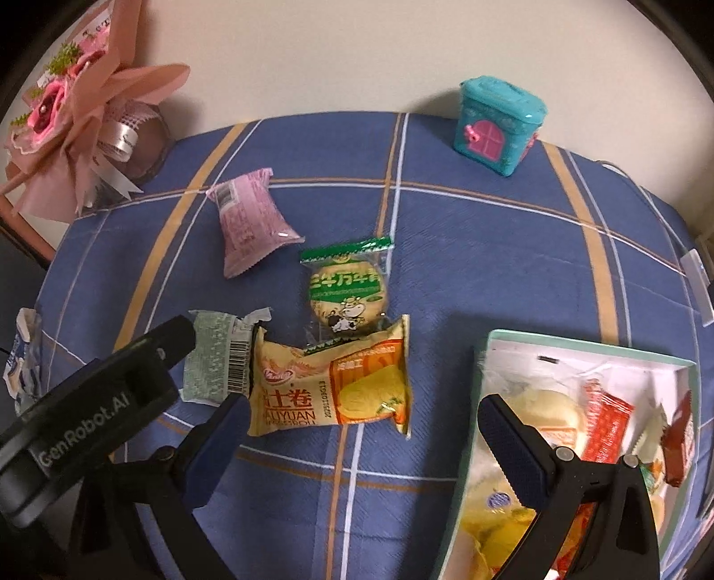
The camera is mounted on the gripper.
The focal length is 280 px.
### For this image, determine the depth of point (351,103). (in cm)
28.0

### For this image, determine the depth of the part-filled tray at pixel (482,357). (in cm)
13.8

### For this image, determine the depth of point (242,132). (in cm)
29.3

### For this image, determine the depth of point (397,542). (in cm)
12.8

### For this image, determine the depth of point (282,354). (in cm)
14.8

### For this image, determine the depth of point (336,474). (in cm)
14.8

